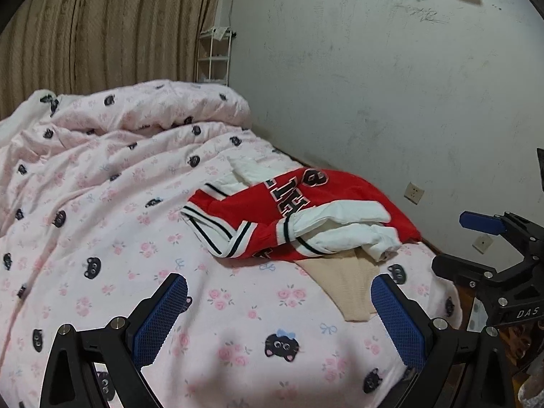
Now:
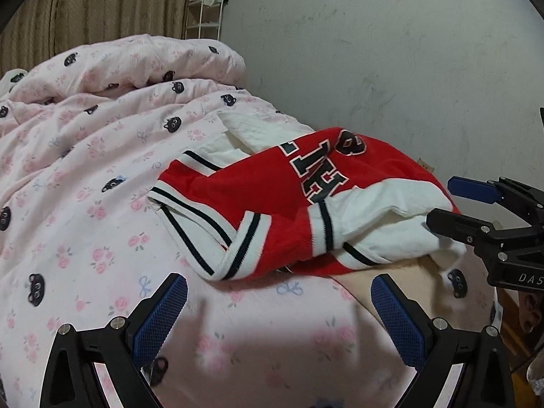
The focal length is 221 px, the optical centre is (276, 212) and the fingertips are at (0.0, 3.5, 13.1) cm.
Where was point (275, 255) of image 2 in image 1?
[256, 243]
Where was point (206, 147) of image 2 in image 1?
[219, 181]
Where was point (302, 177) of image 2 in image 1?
[278, 201]
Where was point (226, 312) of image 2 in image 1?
[228, 278]
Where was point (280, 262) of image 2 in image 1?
[258, 247]
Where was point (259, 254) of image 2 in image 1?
[247, 243]
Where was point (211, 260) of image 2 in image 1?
[220, 247]
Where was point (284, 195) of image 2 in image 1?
[266, 211]
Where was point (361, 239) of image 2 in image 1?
[311, 237]
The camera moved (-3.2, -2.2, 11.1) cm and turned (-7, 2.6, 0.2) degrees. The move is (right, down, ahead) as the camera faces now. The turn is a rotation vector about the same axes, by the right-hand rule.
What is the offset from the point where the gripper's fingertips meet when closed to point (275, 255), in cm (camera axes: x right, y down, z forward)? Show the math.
Match in image 1: (256, 243)
Lens distortion: small
Without the rotation = (256, 243) rotated by (7, -2.6, -0.2) degrees = (246, 216)
Shift in y = 216 − 255 = -39 px
Pixels from centre = 216 − 212 = 4 px
Depth = (focal length × move down − pixels from centre × move ahead) ÷ shift = (221 × (-2.2) − 4 × 11.1) ÷ (-39) = (-486.2 − 44.4) ÷ (-39) = -530.6 ÷ (-39) = 13.6 cm
Right of the camera = (x − centre x) × depth ÷ focal length = (275 − 276) × 13.6 ÷ 221 = -0.1 cm
Down from the camera = (y − centre y) × depth ÷ focal length = (255 − 212) × 13.6 ÷ 221 = 2.6 cm
From the fingertips = (right, down, depth) − fingertips = (-0.1, 2.6, 13.6) − (0.0, 3.5, 13.1) = (-0.1, -0.9, 0.5) cm
If I closed now, would that point be between the fingertips? maybe
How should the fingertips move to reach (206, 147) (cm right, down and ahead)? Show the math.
Match in image 1: (219, 181)
Lens distortion: small
Without the rotation = (219, 181) rotated by (7, -2.6, -0.2) degrees = (206, 152)
Shift in y = 152 − 147 = 5 px, too small to triangulate
Depth by eye ≈ 22.2 cm
Right of the camera ≈ -7.6 cm
Down from the camera ≈ -7.0 cm
From the fingertips = (right, down, depth) − fingertips = (-7.6, -7.0, 22.2) − (0.0, 3.5, 13.1) = (-7.6, -10.5, 9.1) cm
If I closed now, would that point be between the fingertips? no
